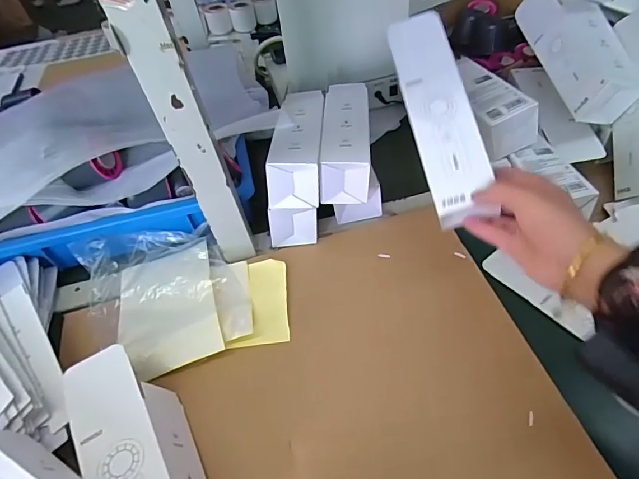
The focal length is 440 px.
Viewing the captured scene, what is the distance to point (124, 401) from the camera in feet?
1.384

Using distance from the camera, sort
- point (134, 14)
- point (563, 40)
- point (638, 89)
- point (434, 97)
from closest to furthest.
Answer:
point (134, 14) → point (434, 97) → point (638, 89) → point (563, 40)

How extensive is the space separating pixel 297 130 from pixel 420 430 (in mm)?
377

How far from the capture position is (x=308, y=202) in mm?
541

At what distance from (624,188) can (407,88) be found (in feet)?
1.072

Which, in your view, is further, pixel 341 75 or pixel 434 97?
pixel 341 75

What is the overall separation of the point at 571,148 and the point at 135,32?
22.76 inches

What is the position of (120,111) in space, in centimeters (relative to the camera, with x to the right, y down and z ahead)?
(-27.1, -17.5, 61.8)

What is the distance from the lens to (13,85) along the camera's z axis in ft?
3.306

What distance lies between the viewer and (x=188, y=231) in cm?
61.7

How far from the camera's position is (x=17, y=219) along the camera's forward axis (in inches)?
22.76

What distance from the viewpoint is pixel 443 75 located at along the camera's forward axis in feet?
1.546

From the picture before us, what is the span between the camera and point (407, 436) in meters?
0.437

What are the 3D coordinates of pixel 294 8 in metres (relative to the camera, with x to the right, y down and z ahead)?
(-0.034, -0.334, 0.632)

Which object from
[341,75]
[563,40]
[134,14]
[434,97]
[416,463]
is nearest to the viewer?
[134,14]

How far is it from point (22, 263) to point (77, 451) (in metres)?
0.297

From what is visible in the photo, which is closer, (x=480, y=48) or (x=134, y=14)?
(x=134, y=14)

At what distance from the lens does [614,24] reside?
57.7cm

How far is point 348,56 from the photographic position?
707 millimetres

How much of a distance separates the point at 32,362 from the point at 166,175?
0.840 feet

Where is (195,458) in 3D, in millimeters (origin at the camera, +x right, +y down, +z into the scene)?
(-116, 208, 424)

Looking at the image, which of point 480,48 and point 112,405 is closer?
point 112,405
